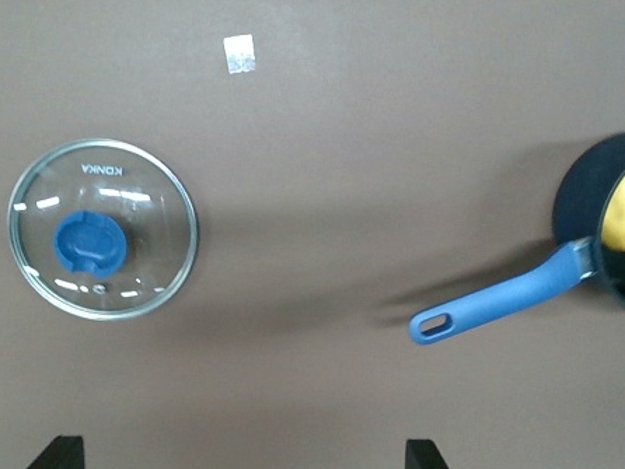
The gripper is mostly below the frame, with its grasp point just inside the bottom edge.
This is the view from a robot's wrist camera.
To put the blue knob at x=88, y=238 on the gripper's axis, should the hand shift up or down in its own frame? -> Up.
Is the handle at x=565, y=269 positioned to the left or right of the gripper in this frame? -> Right.
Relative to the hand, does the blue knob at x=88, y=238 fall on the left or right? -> Left.
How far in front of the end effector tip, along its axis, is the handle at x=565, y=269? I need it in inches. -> Around 11.5 inches.
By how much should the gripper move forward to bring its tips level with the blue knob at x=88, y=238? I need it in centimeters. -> Around 29.4 centimeters.
